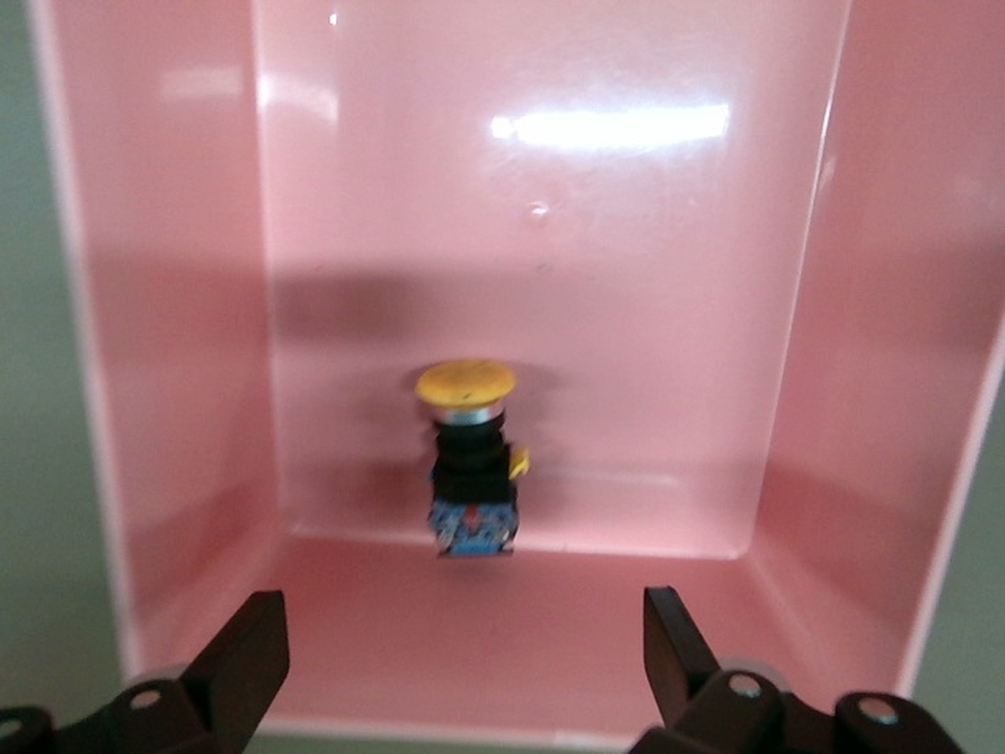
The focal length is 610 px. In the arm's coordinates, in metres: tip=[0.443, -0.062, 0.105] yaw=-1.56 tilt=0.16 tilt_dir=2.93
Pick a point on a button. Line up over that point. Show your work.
Button: pixel (468, 462)
Where the gripper would land: (484, 471)
Gap right in the picture ≈ -0.007 m
Gap up in the picture ≈ 0.004 m
Picture right, in the arm's axes = (cos(yaw), sin(yaw)) = (cos(-1.56), sin(-1.56)) = (0.011, -1.000)
Picture up, in the arm's axes = (-sin(yaw), cos(yaw)) = (1.000, 0.011)
Move = gap right * picture right + gap up * picture up = -0.007 * (0.011, -1.000) + 0.004 * (1.000, 0.011) = (0.004, 0.007) m
Goal = tip + move = (0.443, -0.062) + (0.004, 0.007) = (0.447, -0.055) m
Distance to move = sqrt(0.004^2 + 0.007^2) = 0.008 m
Lined up already (within 0.02 m)? 0.008 < 0.02, so yes
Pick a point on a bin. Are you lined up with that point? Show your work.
Bin: pixel (173, 313)
Where the gripper would land: (484, 471)
Gap right in the picture ≈ -0.096 m
Gap up in the picture ≈ 0.071 m
Picture right, in the arm's axes = (cos(yaw), sin(yaw)) = (cos(-1.56), sin(-1.56)) = (0.011, -1.000)
Picture up, in the arm's axes = (-sin(yaw), cos(yaw)) = (1.000, 0.011)
Move = gap right * picture right + gap up * picture up = -0.096 * (0.011, -1.000) + 0.071 * (1.000, 0.011) = (0.070, 0.097) m
Goal = tip + move = (0.443, -0.062) + (0.070, 0.097) = (0.513, 0.035) m
Distance to move = sqrt(0.070^2 + 0.097^2) = 0.120 m
Lined up (within 0.02 m)? 0.120 >= 0.02, so no
